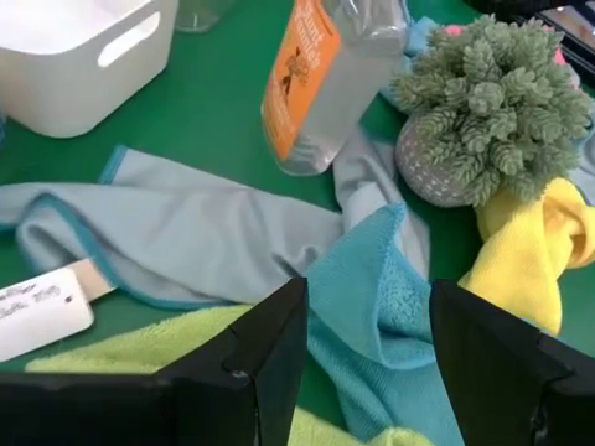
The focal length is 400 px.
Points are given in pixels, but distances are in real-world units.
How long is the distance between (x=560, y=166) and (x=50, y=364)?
32.7cm

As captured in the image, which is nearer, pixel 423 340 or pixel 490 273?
pixel 423 340

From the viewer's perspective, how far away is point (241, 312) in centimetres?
24.6

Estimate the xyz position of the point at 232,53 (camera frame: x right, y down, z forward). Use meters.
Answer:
(-0.058, -0.151, 0.363)

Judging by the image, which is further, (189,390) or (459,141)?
(459,141)

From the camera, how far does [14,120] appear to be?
0.272 meters

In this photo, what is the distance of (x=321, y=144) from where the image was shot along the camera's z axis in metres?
0.292

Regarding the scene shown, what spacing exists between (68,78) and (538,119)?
0.940 feet

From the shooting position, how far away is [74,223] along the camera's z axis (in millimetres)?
224

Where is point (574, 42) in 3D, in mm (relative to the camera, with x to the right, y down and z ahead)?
(417, -271, 576)

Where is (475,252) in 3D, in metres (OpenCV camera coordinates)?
(0.159, 0.026, 0.348)

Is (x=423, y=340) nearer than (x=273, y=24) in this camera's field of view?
Yes

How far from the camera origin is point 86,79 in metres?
0.244

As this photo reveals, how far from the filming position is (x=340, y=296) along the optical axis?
21.1cm

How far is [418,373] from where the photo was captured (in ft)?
0.785

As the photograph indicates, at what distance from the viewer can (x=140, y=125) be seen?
302 mm

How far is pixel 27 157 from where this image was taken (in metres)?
0.265

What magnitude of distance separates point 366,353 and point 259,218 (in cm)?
10.9

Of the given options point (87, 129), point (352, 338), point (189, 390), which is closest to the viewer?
point (189, 390)

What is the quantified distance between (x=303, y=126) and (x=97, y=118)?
0.142m

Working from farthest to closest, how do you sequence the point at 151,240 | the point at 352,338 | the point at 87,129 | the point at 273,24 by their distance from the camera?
the point at 273,24 > the point at 87,129 > the point at 151,240 > the point at 352,338

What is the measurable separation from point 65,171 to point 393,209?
0.693 feet

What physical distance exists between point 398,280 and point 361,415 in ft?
0.280
